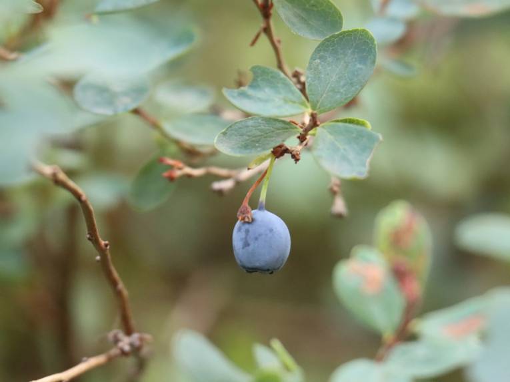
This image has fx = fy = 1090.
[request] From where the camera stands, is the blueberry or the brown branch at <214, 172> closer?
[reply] Pretty sure it's the blueberry.
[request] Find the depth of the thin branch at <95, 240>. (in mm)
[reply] Approximately 145 mm.
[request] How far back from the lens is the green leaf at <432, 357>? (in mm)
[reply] Depth: 188 mm.
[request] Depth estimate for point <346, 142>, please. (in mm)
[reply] It's about 138 mm away.
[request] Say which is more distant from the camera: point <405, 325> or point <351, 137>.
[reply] The more distant is point <405, 325>.
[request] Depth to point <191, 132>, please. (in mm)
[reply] The camera is 169 mm from point <191, 132>.
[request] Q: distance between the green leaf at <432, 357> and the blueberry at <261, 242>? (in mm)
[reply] Roughly 58 mm.
